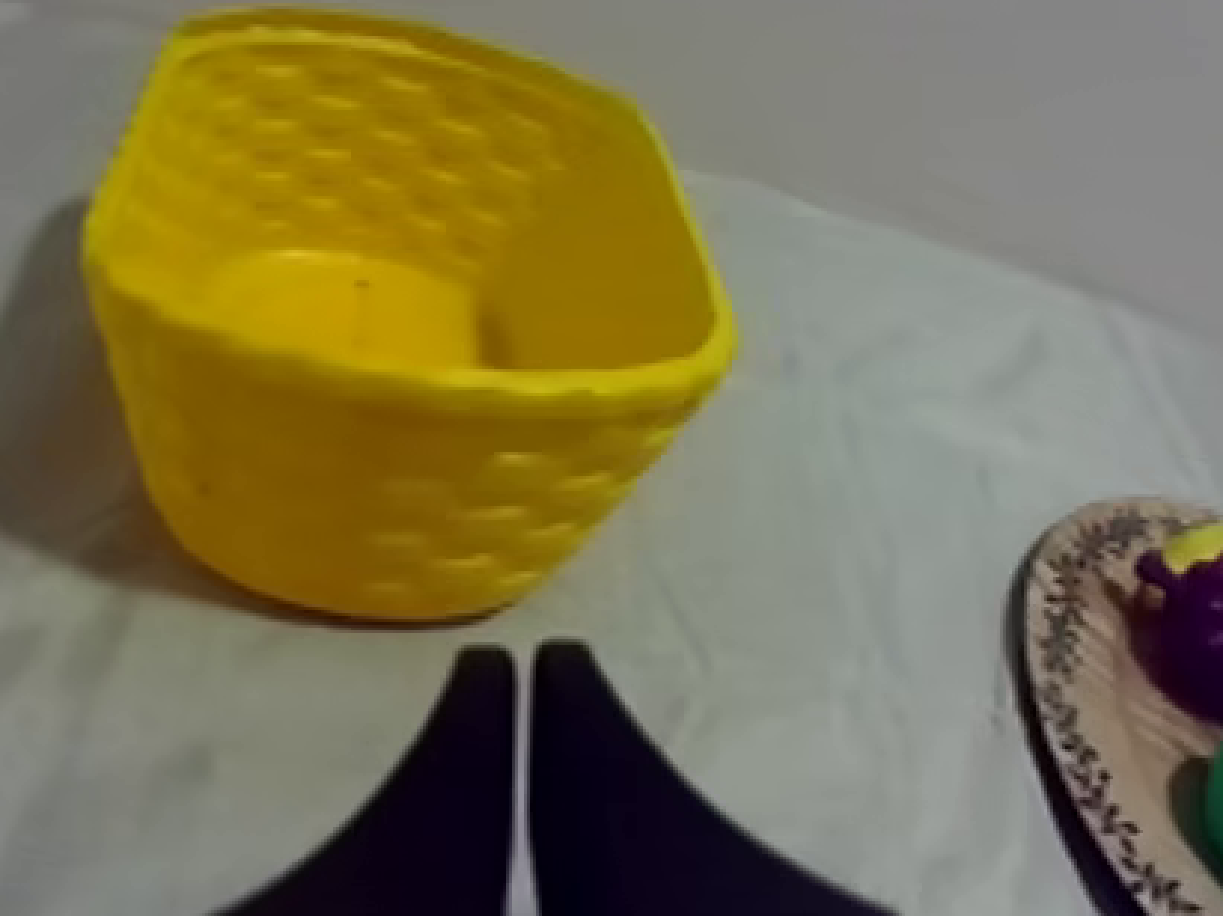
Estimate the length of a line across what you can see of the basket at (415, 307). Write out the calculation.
True size ≈ 17.3 cm
Edge pixels: (88, 224), (681, 421)
Size in the image = sqrt((681 - 88)^2 + (421 - 224)^2) = 625 px
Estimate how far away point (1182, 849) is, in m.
0.362
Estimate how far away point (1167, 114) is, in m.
0.643
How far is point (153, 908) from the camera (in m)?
0.271
